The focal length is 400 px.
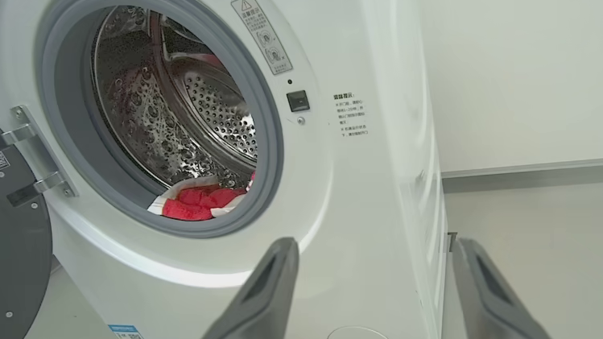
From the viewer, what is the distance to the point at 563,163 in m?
0.867

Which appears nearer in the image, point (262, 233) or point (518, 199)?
point (262, 233)

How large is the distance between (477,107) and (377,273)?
60.6 centimetres

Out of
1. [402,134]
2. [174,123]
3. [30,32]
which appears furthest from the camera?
[174,123]

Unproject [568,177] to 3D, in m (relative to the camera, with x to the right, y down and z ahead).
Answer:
(0.672, 0.011, 0.920)

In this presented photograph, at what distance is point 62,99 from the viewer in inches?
23.53

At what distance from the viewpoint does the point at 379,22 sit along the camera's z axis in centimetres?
39.4

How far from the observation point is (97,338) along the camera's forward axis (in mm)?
878

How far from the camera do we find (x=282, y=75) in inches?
16.50

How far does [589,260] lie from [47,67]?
0.896 metres

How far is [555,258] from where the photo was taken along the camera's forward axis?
66.7 cm

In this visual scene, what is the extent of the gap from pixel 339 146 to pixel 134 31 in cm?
44.9

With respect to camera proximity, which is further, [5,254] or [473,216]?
[473,216]

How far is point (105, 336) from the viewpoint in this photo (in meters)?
0.874

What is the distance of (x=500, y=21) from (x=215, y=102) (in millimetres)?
602

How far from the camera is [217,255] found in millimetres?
547

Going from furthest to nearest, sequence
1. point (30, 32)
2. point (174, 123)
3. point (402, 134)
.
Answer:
point (174, 123)
point (30, 32)
point (402, 134)

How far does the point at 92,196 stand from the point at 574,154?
960mm

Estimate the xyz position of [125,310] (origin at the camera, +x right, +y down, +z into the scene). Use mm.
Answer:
(-285, 229, 651)

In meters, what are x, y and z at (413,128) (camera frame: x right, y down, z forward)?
(0.147, -0.055, 0.523)

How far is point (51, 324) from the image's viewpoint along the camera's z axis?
0.993m

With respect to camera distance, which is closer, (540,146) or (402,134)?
(402,134)

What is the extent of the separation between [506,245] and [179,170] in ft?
2.079
